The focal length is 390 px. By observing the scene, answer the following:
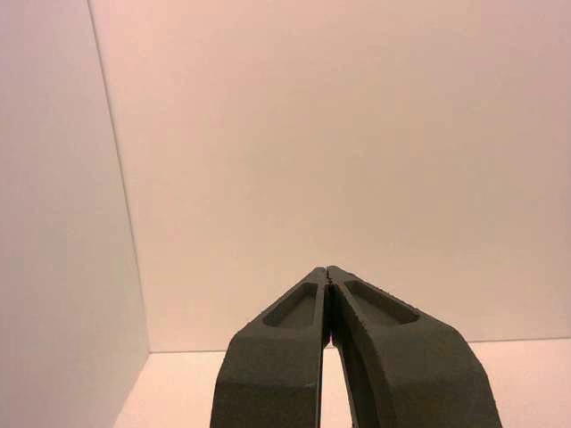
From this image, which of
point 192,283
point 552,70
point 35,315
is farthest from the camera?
point 192,283

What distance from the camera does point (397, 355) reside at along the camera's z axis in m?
0.062

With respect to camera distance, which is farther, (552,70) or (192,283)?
(192,283)

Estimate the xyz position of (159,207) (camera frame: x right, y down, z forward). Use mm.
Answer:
(-201, -11, 625)

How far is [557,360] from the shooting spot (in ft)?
2.122

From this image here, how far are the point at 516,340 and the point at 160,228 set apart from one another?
664mm

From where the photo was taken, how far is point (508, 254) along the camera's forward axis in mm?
625

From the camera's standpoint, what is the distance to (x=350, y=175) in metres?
0.590

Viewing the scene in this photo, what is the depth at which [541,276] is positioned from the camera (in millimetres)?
638

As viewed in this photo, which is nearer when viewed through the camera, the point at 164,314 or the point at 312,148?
the point at 312,148

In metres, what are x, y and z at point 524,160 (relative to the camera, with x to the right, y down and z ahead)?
(0.363, -0.082, 0.569)

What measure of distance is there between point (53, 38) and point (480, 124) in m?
0.567

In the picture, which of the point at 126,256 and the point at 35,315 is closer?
the point at 35,315

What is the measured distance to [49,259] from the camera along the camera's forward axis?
0.444 meters

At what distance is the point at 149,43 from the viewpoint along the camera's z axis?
1.777ft

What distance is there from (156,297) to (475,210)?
0.556m

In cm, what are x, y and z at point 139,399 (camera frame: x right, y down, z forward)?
(-23.8, 30.3, 63.6)

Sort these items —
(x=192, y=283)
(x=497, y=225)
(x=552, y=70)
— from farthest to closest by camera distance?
(x=192, y=283), (x=497, y=225), (x=552, y=70)

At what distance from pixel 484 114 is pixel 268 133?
31.7 centimetres

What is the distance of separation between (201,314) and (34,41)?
0.472m

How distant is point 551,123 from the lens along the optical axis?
55.0 centimetres

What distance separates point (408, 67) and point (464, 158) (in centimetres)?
16.2

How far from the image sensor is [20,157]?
399 millimetres
